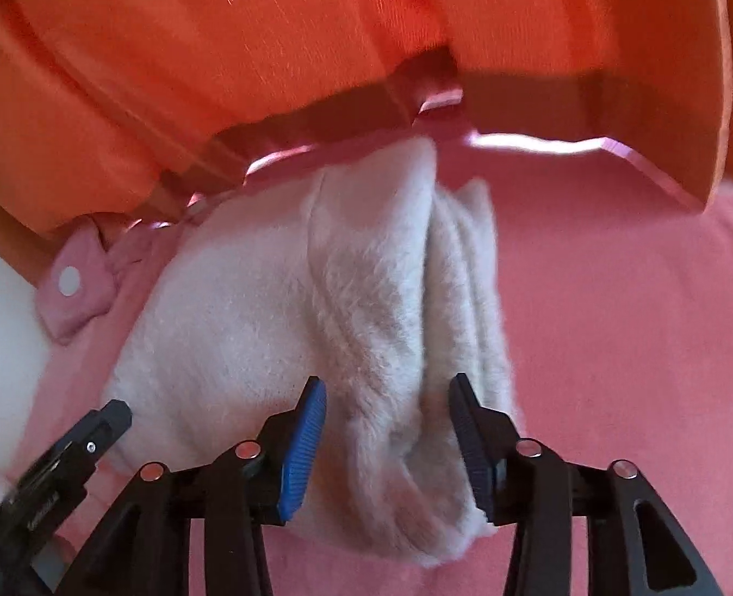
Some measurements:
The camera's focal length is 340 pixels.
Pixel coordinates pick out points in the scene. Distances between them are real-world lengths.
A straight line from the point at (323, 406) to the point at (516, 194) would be 0.207 meters long.
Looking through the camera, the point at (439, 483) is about 0.111 meters away.
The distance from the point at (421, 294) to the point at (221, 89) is 0.290 meters.
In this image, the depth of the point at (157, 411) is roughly 0.153 meters.
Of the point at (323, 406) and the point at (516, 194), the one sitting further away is the point at (516, 194).
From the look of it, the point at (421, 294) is 0.142 meters from the camera.
